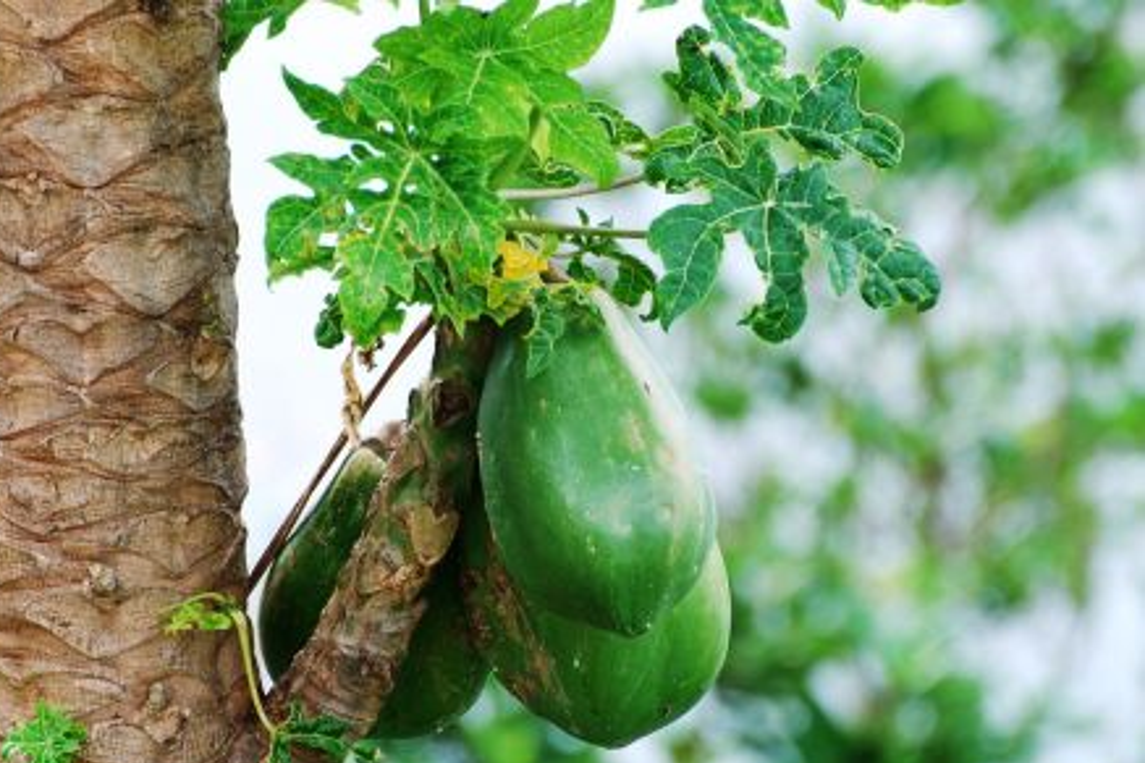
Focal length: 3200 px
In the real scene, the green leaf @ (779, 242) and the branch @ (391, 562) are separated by 30.0 cm, point to point.
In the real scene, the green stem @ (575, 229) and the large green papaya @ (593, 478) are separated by 15.0 cm, point to point.
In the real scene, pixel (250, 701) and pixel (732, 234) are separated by 42.4 cm, point to point.
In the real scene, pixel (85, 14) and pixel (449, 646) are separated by 44.8 cm, point to point.
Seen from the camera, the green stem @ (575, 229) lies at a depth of 188.4 cm.
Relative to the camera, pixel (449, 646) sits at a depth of 199.8 cm.
